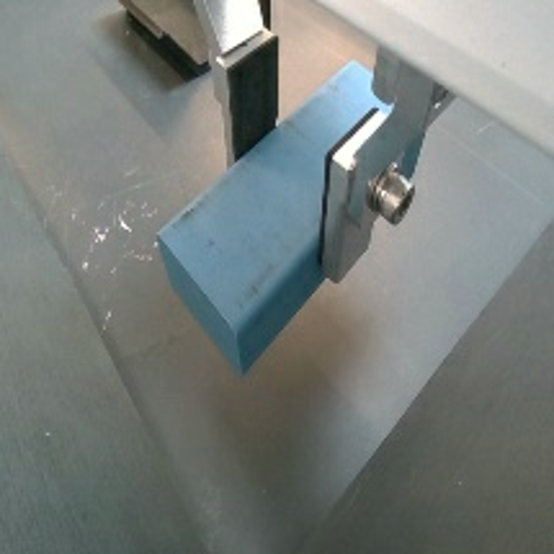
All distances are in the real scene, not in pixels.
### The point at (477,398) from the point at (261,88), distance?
4.9 inches

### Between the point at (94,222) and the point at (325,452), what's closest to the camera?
the point at (325,452)

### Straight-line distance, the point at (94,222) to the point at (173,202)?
2.0 inches

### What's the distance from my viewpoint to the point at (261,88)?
5.8 inches

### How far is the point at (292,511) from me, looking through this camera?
6.7 inches

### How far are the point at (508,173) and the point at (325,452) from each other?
7.7 inches

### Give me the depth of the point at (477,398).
6.3 inches

